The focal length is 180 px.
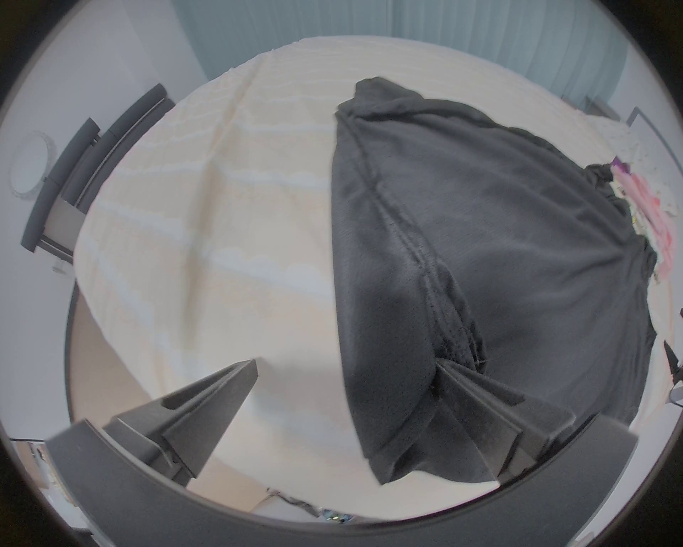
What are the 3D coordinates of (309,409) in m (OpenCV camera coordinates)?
(-0.016, 0.069, 0.081)

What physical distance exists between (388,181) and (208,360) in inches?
6.52

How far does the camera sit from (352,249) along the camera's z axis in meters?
0.10

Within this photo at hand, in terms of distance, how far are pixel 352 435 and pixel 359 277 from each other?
8.3 centimetres

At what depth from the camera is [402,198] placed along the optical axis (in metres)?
0.11

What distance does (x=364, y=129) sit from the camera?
142 millimetres

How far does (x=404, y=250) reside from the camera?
0.10 meters

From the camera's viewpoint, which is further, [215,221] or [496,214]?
[215,221]

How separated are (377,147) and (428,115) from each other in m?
0.08

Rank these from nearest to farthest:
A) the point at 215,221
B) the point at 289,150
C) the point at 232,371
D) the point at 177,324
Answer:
the point at 232,371 → the point at 177,324 → the point at 215,221 → the point at 289,150

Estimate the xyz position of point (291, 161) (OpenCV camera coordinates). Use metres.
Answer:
(-0.042, -0.094, 0.139)

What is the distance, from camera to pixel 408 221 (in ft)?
0.35

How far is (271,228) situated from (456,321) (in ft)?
0.41

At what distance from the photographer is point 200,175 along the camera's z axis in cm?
14.6

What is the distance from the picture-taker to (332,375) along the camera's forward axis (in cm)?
8.6

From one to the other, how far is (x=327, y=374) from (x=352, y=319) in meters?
0.03

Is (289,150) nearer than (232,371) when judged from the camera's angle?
No

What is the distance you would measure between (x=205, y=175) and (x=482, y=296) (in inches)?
9.72

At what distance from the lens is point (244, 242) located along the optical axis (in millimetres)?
116

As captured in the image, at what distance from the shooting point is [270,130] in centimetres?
16.1

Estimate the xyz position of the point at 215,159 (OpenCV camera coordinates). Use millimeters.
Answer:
(-133, -121, 152)

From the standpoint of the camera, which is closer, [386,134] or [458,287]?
[458,287]

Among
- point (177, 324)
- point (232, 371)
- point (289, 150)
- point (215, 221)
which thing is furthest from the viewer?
point (289, 150)
